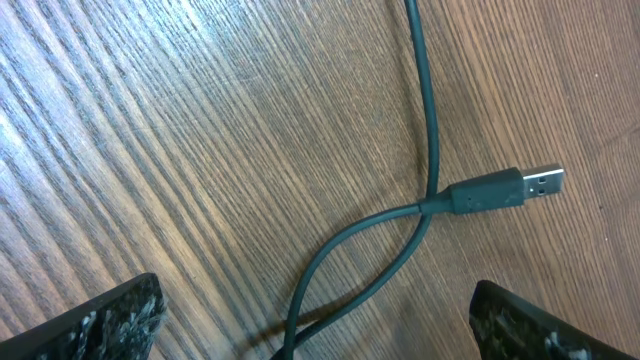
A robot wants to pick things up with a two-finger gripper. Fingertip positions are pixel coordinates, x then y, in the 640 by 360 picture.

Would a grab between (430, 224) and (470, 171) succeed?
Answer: No

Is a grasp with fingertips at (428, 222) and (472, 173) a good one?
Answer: No

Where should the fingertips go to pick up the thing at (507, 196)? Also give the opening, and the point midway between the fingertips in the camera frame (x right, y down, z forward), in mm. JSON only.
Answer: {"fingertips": [[456, 154], [469, 233]], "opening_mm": 37, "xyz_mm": [63, 6, 143]}

